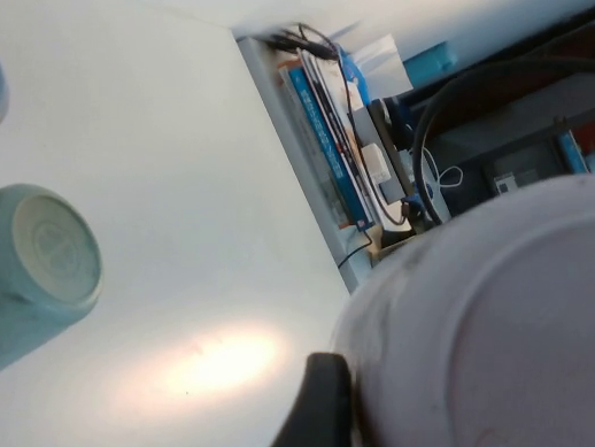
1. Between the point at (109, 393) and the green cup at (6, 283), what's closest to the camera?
the green cup at (6, 283)
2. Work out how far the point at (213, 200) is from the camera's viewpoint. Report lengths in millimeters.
779 mm
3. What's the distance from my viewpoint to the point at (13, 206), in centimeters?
24.9 cm
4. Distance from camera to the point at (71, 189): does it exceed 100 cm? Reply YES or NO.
NO
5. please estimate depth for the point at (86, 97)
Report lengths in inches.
24.9 in
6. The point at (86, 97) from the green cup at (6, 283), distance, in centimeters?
42.7 cm
